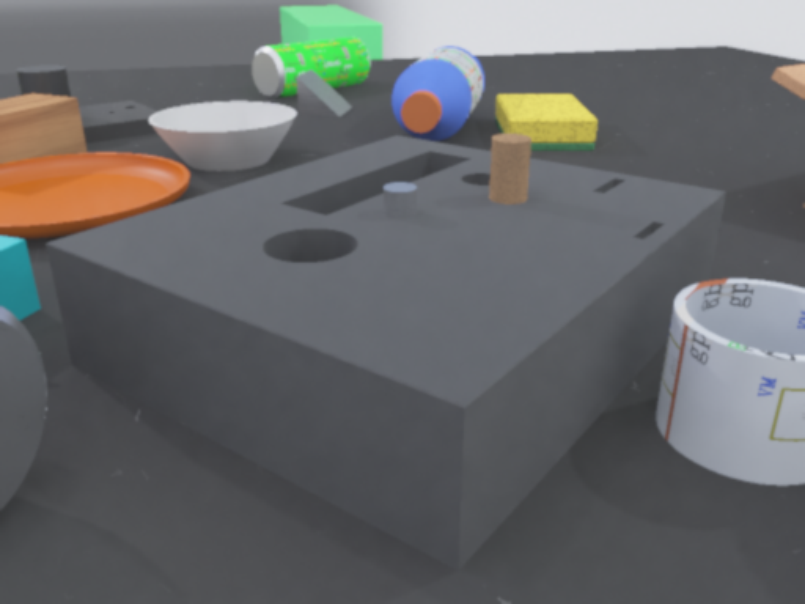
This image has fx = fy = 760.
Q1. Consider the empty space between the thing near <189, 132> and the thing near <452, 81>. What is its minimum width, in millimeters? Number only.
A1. 80

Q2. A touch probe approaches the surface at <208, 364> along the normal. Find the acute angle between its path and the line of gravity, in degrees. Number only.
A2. 90

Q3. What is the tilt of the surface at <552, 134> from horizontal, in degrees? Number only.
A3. 87

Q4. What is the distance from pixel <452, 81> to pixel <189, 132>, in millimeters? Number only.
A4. 212

